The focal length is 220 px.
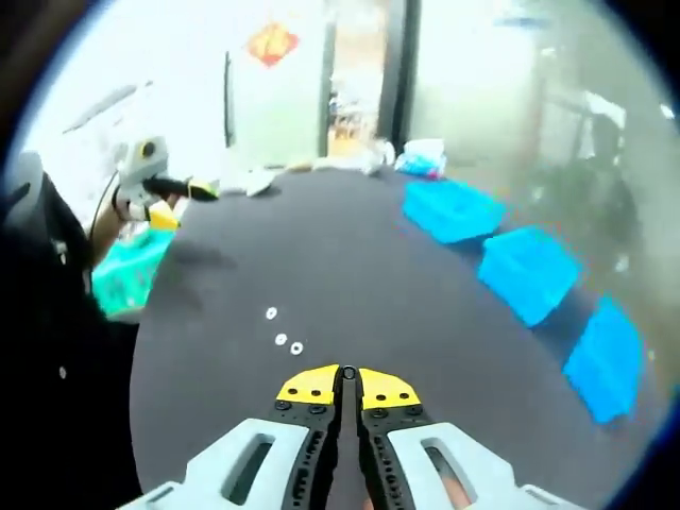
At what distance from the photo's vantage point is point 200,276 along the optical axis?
0.770 ft

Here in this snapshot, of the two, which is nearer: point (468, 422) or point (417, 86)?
point (468, 422)

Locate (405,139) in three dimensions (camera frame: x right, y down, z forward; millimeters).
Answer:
(204, -461, 743)

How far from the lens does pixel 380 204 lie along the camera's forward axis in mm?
413

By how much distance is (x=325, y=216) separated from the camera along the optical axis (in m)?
0.363

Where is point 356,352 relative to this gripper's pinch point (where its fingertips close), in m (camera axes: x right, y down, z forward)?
(-0.007, 0.021, 0.052)

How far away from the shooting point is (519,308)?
0.208m

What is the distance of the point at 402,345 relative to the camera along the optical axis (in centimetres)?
18.6

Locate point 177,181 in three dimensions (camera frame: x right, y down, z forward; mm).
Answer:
(-247, -115, 235)

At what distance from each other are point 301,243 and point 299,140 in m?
1.502

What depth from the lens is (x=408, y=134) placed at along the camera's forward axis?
0.721 meters

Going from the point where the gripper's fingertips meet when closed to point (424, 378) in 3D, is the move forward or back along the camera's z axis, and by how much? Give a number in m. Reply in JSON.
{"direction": "forward", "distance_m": 0.032}

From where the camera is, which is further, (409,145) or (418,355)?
(409,145)

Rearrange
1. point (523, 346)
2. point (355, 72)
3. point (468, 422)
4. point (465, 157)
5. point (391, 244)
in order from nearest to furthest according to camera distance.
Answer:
point (468, 422)
point (523, 346)
point (391, 244)
point (465, 157)
point (355, 72)

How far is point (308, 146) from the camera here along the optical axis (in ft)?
4.981

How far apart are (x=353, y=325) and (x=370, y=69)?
1.601 metres

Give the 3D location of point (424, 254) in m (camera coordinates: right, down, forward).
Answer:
(0.100, -0.010, 0.296)

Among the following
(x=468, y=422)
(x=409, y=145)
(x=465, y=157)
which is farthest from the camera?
(x=409, y=145)

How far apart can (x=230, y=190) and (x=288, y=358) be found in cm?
42.0

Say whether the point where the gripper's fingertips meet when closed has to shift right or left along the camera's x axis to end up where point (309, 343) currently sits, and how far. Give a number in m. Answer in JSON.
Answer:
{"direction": "left", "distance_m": 0.047}

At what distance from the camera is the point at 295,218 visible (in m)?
0.355

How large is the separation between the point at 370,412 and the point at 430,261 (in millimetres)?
244

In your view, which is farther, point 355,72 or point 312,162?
point 355,72

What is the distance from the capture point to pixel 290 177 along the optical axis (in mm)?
519

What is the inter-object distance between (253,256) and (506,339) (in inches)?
12.36

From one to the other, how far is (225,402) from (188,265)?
201 mm

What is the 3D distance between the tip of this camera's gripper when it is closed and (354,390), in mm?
49
